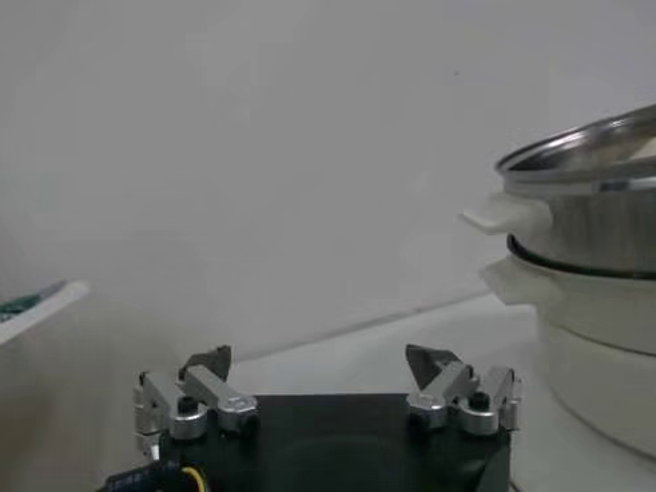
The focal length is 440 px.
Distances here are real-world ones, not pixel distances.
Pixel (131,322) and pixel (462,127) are 596 mm apart.
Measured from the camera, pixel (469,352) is 541 mm away.
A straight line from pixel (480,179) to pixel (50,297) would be 592 mm long.
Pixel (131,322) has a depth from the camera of 704 mm.
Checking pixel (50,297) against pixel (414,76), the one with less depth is pixel (50,297).
